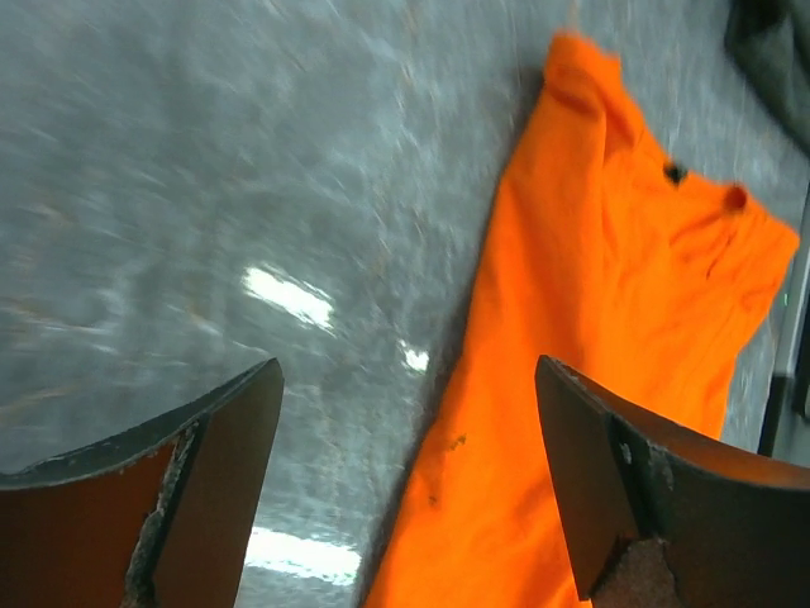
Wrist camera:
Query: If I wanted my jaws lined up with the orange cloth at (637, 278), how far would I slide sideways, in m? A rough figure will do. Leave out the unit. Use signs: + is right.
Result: +0.13
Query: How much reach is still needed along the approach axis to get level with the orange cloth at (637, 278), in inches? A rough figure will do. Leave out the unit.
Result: 4
